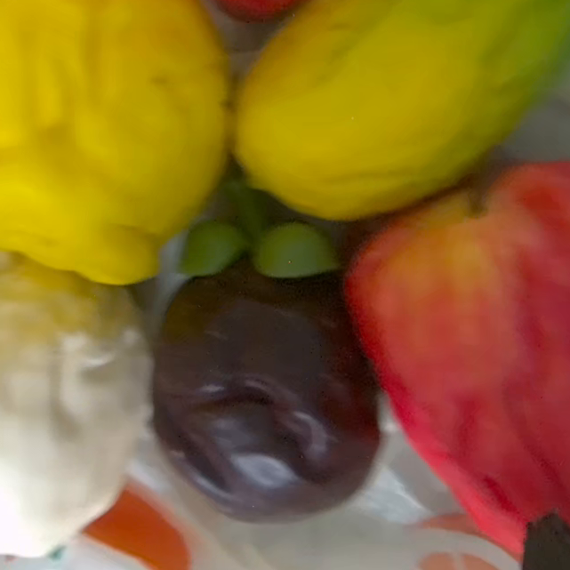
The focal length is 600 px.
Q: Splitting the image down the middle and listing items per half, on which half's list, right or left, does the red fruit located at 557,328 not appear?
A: Left
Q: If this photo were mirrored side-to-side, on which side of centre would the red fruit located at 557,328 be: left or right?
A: Left
